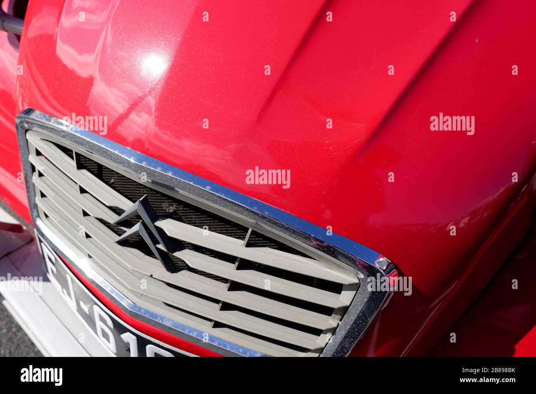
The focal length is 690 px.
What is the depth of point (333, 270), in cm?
74.0
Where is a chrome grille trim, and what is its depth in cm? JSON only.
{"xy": [209, 203], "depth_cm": 74.8}
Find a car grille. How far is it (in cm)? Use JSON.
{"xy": [203, 256], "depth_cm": 80.1}
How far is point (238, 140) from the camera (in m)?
0.730
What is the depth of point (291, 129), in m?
0.724
